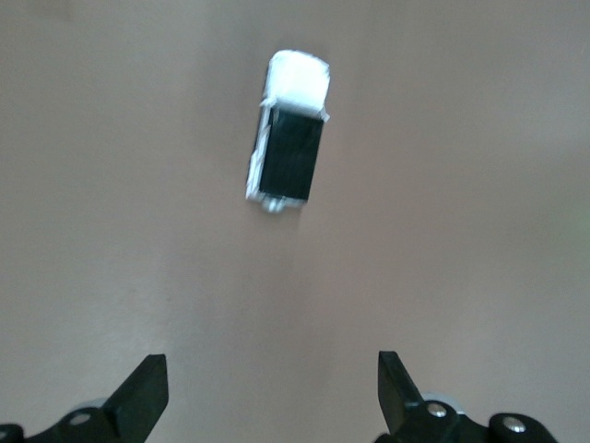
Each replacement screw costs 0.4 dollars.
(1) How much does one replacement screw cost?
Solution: 0.4 dollars
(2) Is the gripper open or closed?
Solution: It is open.
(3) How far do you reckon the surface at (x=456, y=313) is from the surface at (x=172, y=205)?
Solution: Looks like 0.339 metres.
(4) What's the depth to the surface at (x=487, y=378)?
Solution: The surface at (x=487, y=378) sits about 0.455 metres away.
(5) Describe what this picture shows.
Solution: A small white and black toy vehicle sits on a plain greyish-brown surface, with two black gripper fingers at the bottom of the view.
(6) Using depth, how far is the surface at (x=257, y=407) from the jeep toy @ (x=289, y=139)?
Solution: Looks like 0.282 metres.
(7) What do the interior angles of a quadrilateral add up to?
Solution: They add up to 360 degrees.
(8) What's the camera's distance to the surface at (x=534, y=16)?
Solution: The surface at (x=534, y=16) sits about 0.363 metres away.
